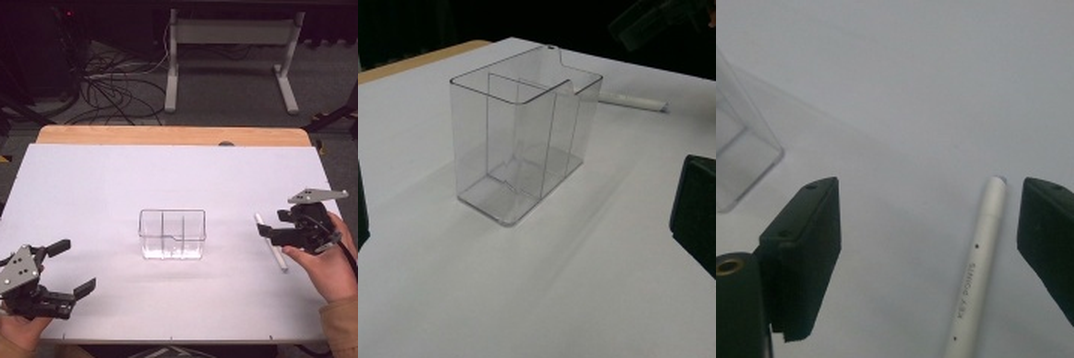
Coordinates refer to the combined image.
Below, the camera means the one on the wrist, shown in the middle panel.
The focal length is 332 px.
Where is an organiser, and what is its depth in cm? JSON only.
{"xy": [522, 138], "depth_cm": 21.2}
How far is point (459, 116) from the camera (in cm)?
23.1
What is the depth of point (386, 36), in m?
2.093
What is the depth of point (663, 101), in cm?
43.0
